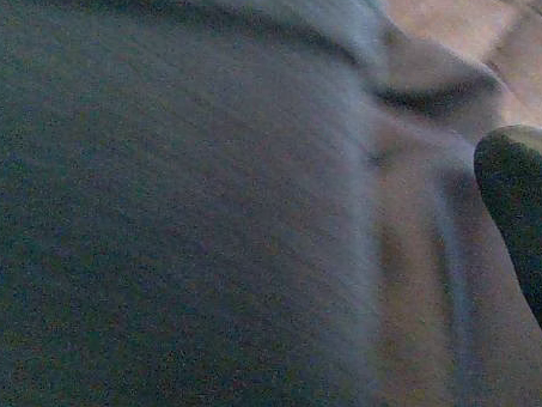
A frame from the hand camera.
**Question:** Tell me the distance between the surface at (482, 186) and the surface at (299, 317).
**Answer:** 0.063 m

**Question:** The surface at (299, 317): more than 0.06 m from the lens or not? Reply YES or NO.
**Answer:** NO

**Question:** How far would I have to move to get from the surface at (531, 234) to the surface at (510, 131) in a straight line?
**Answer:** 0.019 m

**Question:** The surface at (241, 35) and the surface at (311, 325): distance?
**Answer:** 0.026 m

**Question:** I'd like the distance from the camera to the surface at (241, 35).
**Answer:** 0.043 m

